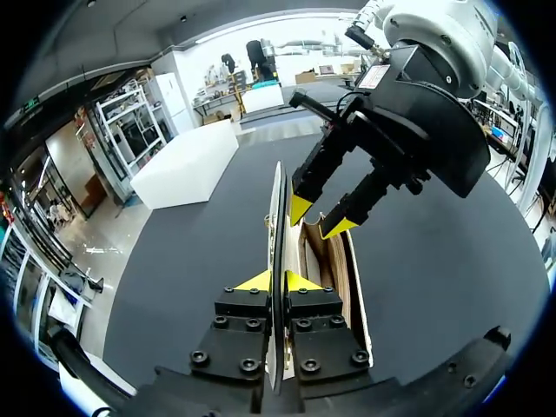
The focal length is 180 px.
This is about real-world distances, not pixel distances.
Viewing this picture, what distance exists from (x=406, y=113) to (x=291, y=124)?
36.47 inches

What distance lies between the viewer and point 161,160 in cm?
55.7

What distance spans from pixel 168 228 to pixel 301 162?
47.1 centimetres

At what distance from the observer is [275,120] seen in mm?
1081

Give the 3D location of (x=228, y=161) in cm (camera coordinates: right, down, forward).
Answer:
(-19.7, -18.4, 70.8)

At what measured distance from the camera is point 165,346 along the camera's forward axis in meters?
0.231

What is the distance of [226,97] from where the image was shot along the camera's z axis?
14.362 ft

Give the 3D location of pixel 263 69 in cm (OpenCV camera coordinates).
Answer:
(-33.1, -322.0, 341.7)

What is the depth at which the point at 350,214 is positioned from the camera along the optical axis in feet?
0.537

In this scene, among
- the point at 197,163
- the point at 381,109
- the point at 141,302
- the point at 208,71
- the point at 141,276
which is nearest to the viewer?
the point at 381,109

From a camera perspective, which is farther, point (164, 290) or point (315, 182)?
point (164, 290)

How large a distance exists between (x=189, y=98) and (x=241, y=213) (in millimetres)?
5285

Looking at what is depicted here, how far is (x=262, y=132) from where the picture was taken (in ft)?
2.948

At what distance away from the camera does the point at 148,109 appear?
9.077ft

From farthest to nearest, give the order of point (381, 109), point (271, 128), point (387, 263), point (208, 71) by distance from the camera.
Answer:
point (208, 71)
point (271, 128)
point (387, 263)
point (381, 109)

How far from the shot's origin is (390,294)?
0.240 meters

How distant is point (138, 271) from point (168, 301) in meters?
0.172

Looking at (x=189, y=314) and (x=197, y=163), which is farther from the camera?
(x=197, y=163)

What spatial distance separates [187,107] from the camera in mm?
4077

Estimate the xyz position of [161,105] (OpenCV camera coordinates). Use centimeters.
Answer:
(-274.3, -238.1, 319.8)

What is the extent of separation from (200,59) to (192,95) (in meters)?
1.124

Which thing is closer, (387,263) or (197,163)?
(387,263)

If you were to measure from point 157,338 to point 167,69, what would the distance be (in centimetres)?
582.7
